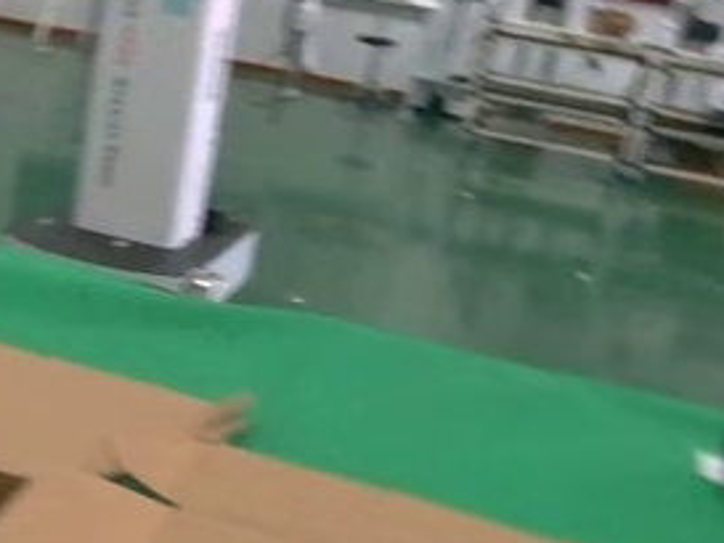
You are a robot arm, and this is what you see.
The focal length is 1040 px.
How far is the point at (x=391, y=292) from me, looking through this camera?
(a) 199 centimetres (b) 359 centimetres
(b)
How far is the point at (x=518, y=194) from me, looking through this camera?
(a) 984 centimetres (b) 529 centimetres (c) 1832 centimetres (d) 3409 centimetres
(b)
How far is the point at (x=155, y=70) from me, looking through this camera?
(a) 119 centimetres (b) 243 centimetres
(b)
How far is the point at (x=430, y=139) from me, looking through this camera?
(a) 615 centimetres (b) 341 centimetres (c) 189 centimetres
(a)
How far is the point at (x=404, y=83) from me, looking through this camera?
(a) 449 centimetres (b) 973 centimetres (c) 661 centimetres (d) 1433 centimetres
(c)
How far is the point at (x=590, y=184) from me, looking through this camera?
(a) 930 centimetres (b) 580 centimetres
(b)
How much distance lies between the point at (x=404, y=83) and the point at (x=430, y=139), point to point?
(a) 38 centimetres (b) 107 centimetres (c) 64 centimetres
(c)
